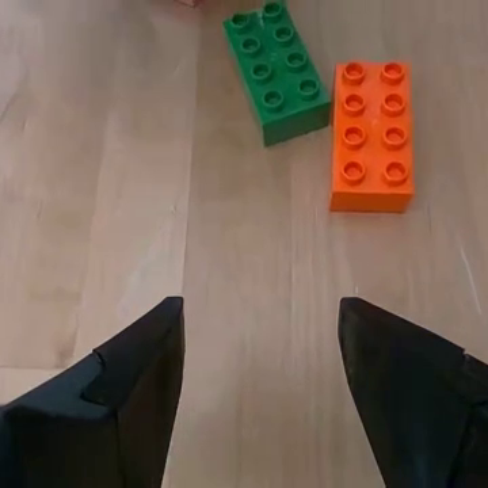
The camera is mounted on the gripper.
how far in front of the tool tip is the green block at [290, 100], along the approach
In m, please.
0.106 m in the pointing direction.
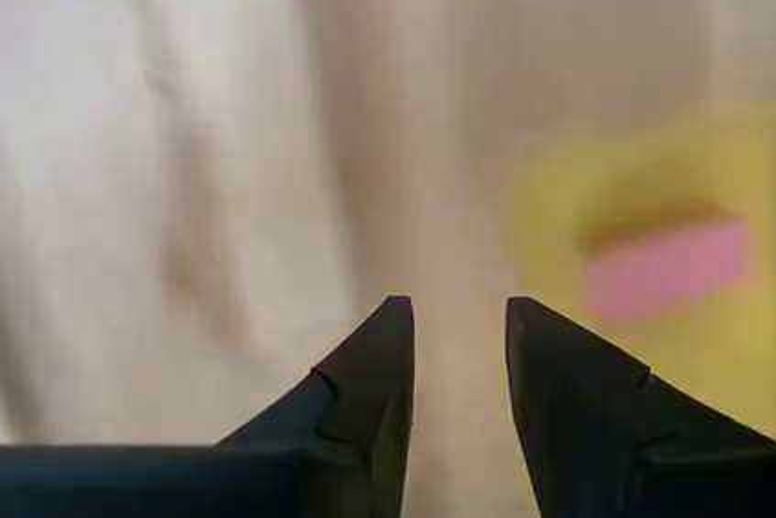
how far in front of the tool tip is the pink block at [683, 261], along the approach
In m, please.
0.103 m in the pointing direction.
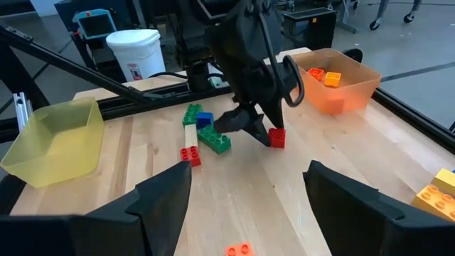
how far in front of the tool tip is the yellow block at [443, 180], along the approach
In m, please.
0.159 m in the pointing direction.
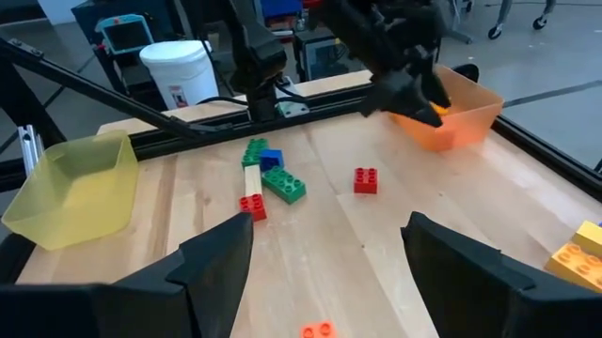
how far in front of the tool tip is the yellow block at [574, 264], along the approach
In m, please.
0.149 m in the pointing direction.
